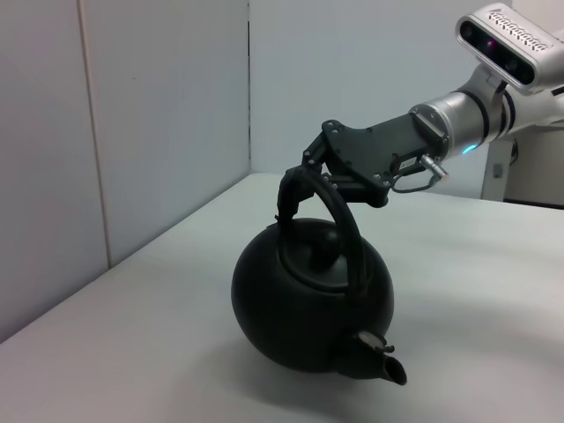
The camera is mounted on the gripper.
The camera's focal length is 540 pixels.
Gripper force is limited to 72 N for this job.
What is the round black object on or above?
The round black object is on or just above a white surface.

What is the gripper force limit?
The gripper force limit is 72 N.

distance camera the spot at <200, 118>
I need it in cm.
about 78.0cm

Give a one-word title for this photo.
Kettle

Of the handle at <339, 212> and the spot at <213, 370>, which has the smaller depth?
the handle at <339, 212>

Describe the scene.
A robot arm with a dark gripper reaches in from the right and is at the arched handle of a round black kettle. The kettle is tilted, with its spout pointing toward the lower right. The work surface is white, and pale panels stand behind and to the left.

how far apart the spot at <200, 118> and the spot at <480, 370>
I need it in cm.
about 50.4cm

